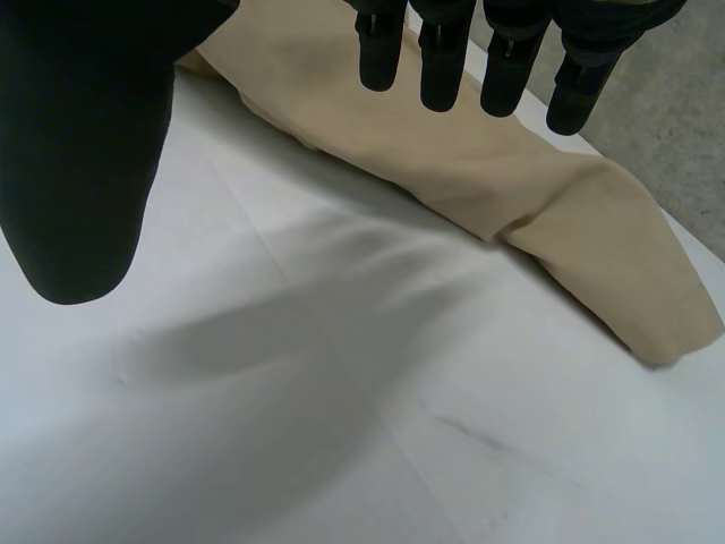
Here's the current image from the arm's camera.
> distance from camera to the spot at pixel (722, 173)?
50.5 cm.
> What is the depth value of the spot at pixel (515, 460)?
19.1 cm.
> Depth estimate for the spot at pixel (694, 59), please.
50.0 cm.
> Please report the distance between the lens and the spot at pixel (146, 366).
15.0 cm.
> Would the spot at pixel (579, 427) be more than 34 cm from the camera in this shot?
No.
